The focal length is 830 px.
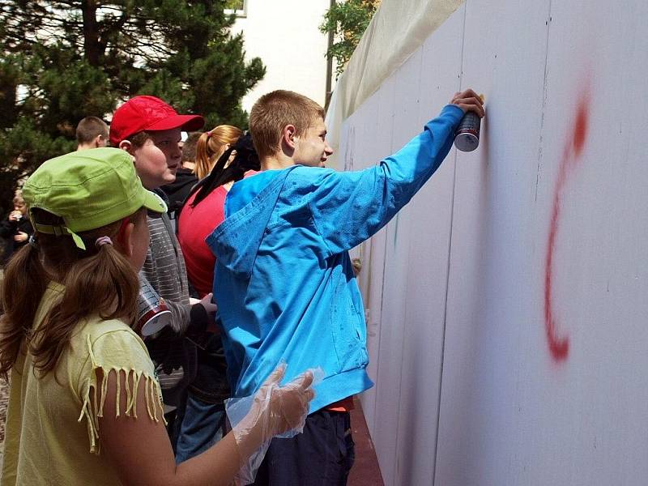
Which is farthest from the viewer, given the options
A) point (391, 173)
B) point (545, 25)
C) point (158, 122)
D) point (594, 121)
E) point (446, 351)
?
point (158, 122)

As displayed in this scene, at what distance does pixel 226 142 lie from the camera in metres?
4.41

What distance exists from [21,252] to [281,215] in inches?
34.9

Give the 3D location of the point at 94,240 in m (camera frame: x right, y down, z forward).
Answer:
(-0.47, 0.00, 1.70)

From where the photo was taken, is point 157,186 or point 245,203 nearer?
point 245,203

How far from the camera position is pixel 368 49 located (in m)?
6.04

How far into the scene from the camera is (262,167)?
2885mm

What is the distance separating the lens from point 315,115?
113 inches

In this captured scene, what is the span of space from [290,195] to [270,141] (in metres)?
0.41

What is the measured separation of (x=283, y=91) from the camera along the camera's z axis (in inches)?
120

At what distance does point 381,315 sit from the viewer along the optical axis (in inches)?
180

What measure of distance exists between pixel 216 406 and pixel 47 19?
40.6ft

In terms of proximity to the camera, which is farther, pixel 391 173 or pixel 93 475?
pixel 391 173

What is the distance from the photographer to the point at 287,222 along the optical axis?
2.50 m

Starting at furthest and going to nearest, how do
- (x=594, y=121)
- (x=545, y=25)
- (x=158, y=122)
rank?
1. (x=158, y=122)
2. (x=545, y=25)
3. (x=594, y=121)

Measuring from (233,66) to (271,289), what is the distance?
497 inches

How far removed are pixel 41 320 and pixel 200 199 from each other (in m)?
1.65

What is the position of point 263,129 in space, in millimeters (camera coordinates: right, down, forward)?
(-207, -390, 2828)

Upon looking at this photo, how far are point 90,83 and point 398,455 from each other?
10.6 metres

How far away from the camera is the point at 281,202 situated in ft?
8.23

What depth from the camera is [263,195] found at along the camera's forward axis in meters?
2.54

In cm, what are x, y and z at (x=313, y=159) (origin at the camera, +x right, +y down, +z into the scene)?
(-4, -29, 285)
